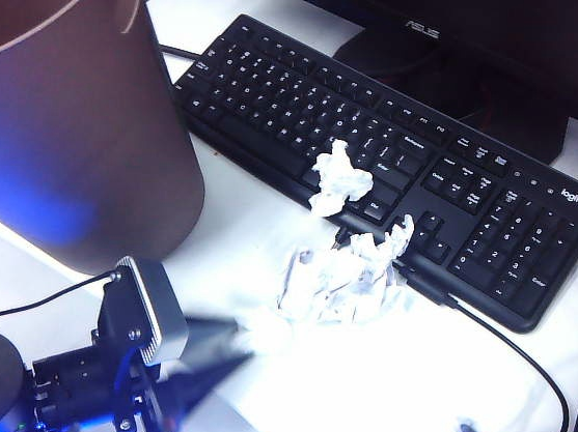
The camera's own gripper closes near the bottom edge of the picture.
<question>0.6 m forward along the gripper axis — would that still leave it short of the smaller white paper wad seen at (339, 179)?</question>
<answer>no</answer>
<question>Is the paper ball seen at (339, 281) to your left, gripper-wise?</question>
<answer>no</answer>
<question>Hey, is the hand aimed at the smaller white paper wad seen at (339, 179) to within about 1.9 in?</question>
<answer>no</answer>
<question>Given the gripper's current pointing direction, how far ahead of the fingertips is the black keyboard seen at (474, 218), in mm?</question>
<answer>319 mm</answer>
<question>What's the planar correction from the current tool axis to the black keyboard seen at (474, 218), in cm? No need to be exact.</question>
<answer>right by 15 cm / down by 12 cm</answer>
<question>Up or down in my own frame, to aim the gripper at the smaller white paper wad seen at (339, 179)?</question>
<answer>down</answer>
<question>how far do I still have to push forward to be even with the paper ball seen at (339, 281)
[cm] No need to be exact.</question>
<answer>29 cm</answer>
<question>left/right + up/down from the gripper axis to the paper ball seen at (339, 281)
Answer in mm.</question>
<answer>right by 26 mm / down by 168 mm</answer>
